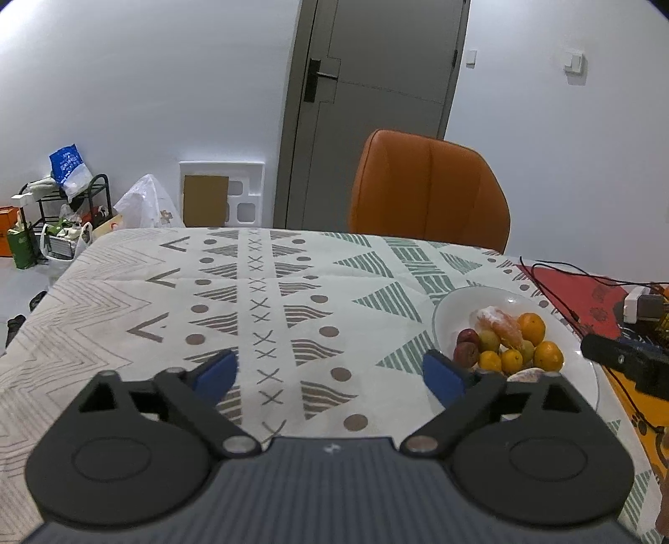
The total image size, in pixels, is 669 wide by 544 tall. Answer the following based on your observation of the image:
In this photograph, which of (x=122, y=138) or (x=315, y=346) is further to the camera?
(x=122, y=138)

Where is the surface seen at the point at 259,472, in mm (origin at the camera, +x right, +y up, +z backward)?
(-14, -37, -50)

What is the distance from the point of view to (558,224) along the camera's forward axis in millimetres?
864

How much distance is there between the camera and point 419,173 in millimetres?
707

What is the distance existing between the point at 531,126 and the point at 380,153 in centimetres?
80.2

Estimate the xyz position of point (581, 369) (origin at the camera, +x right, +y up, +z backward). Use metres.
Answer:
(0.277, -0.100, -0.250)

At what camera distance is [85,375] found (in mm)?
192

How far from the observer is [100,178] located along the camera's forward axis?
1305 millimetres

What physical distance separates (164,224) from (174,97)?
665mm

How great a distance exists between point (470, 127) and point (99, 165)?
79.28 inches

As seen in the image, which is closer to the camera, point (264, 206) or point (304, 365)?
point (304, 365)

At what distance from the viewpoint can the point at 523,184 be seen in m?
1.024

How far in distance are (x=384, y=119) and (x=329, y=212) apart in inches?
23.95

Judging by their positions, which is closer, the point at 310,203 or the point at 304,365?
the point at 304,365

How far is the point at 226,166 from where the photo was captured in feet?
4.798

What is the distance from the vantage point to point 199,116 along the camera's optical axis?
4.312 ft

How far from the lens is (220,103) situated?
130.4 centimetres

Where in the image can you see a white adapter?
[637, 303]
